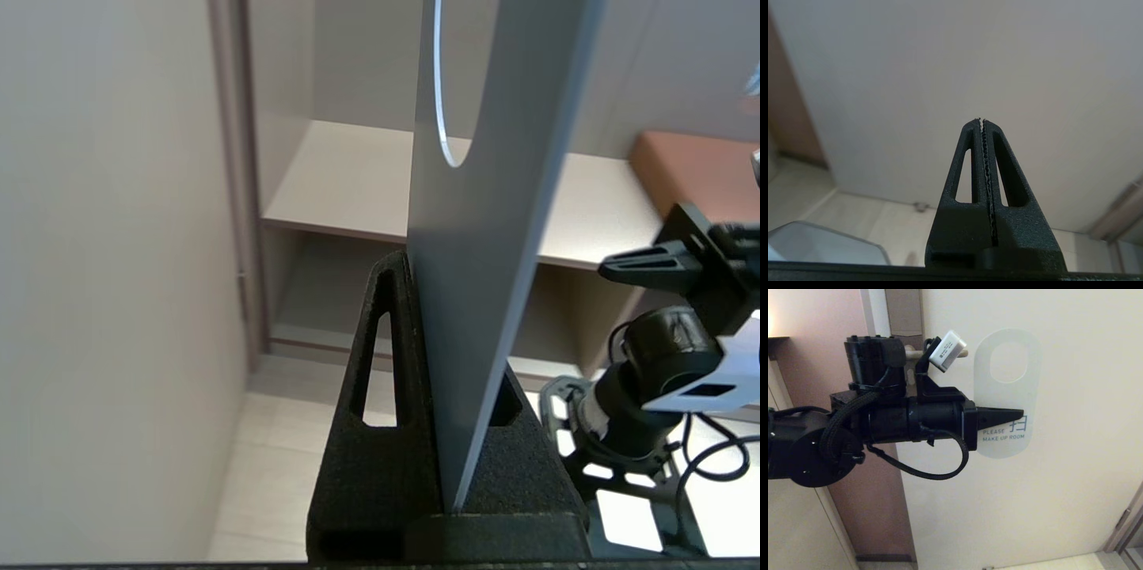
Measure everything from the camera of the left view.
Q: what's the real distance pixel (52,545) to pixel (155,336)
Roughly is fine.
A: 24 centimetres
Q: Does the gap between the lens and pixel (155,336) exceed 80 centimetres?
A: no
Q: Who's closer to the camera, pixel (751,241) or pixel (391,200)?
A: pixel (751,241)
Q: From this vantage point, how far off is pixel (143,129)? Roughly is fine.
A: 53 centimetres
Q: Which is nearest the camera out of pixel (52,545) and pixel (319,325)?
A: pixel (52,545)
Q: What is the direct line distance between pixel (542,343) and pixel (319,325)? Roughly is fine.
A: 55 centimetres
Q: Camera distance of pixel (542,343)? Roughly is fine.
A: 128 centimetres
